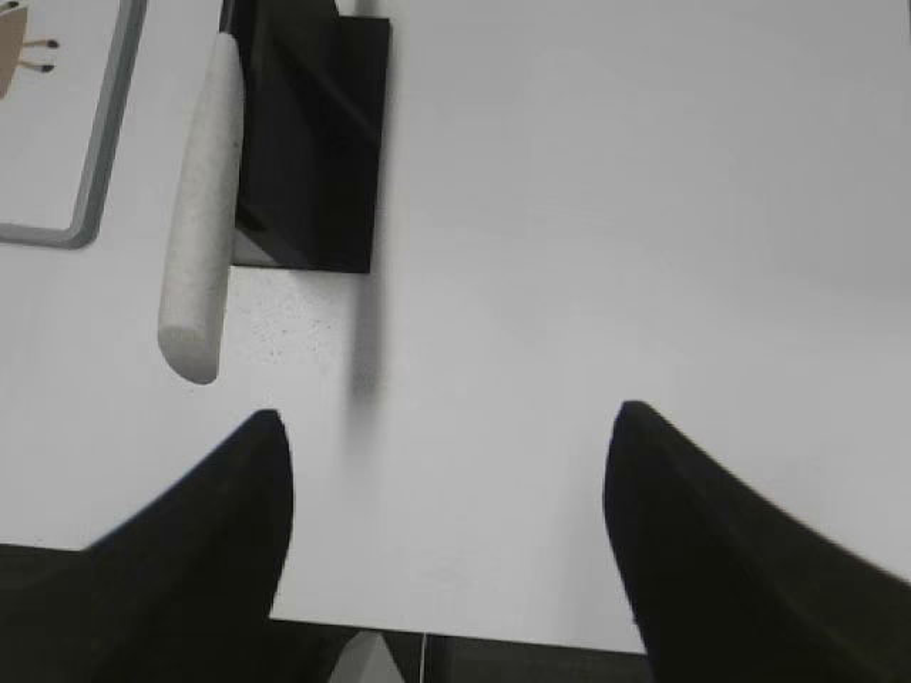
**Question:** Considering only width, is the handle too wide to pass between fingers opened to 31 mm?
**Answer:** No

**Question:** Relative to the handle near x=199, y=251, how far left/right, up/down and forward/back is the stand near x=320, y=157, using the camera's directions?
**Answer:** 15 mm to the right, 64 mm up and 136 mm forward

